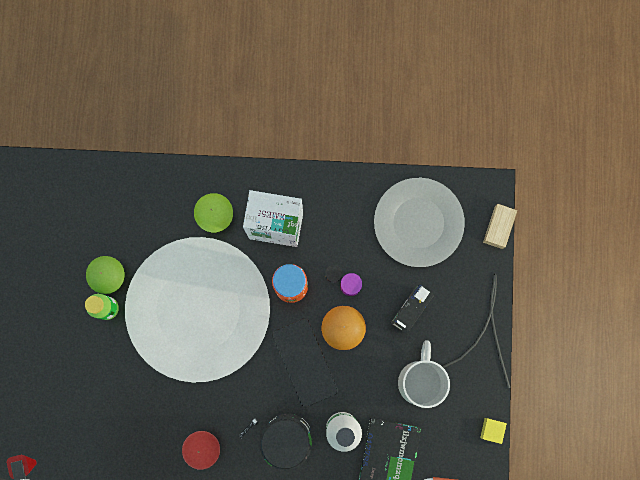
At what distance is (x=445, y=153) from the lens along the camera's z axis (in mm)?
2567

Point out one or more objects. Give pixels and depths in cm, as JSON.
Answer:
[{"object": "mug", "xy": [424, 381], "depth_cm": 181.7}, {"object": "jar", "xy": [290, 283], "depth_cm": 171.6}]

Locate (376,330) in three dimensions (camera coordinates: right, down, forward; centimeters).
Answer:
(10.5, 16.8, 183.3)

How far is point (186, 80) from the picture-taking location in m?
2.59

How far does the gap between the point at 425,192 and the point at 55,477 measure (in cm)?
85.8

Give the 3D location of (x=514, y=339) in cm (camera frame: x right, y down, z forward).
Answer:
(49.3, 25.2, 250.4)

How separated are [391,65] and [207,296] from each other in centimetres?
102.6

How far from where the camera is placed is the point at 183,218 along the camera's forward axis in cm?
186.1

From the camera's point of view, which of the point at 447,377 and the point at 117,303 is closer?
the point at 447,377

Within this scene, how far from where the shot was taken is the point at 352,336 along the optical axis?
176.3 centimetres

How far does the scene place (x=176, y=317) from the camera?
1.83m

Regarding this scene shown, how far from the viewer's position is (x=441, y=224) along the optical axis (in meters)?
1.85

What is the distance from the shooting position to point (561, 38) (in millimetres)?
2607

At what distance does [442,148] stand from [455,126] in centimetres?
6.8

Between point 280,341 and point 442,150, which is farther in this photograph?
point 442,150

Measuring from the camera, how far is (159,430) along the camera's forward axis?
1810mm

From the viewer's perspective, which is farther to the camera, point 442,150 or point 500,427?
point 442,150

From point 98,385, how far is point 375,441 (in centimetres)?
51.8
